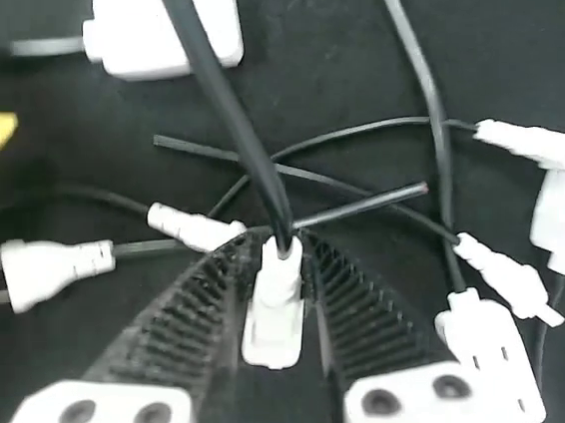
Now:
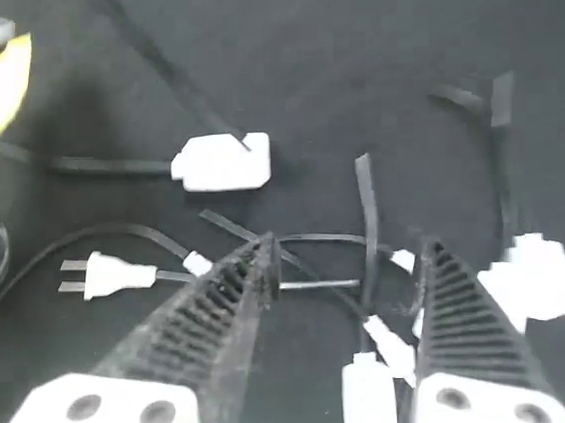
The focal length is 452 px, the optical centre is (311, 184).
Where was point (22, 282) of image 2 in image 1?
out of view
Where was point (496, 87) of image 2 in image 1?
out of view
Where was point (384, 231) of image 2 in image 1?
[452, 95]
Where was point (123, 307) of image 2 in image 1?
[80, 311]
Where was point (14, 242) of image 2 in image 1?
out of view
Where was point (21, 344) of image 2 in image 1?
out of view
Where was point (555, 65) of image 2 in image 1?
out of view
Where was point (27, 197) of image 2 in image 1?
out of view
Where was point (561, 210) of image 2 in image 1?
out of view
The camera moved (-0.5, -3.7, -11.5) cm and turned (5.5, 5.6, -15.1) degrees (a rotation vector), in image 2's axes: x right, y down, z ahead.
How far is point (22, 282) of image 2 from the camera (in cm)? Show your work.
Same point in image 1: out of view, so can't triangulate
Depth ≈ 27.6 cm
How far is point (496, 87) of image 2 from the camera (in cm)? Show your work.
Same point in image 1: out of view, so can't triangulate
Depth ≈ 32.4 cm
